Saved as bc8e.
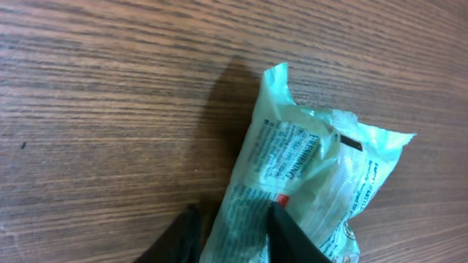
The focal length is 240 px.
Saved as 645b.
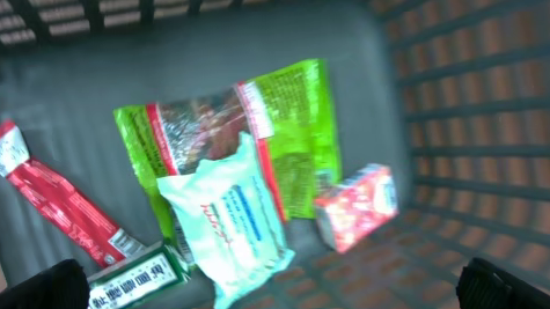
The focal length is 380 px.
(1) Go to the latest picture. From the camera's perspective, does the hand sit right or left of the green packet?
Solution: Right.
